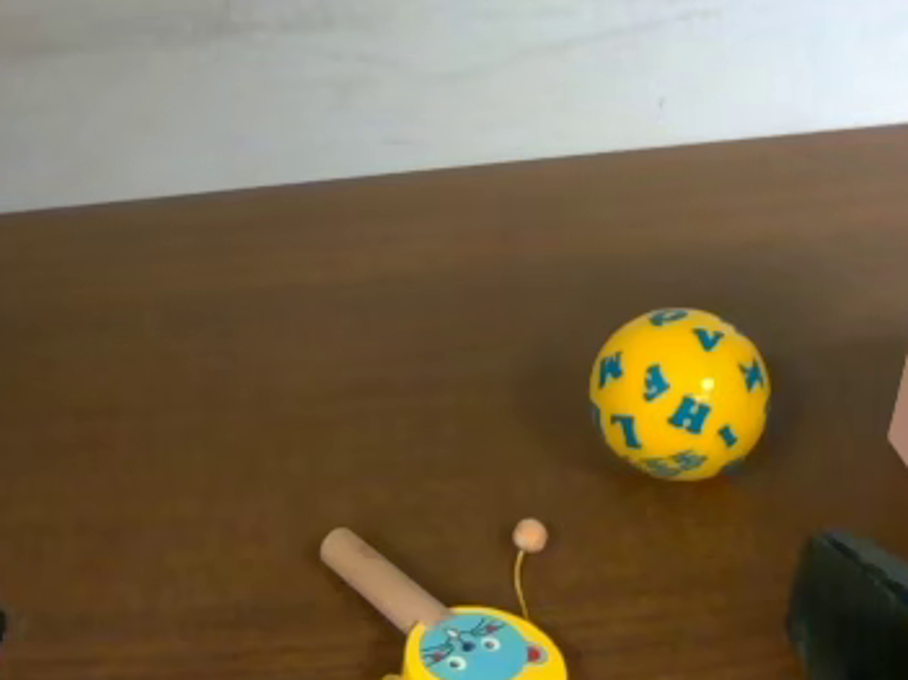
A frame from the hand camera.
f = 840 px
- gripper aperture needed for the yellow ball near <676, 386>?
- It's about 6.7 cm across.
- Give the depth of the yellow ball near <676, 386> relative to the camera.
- The depth is 31.4 cm.
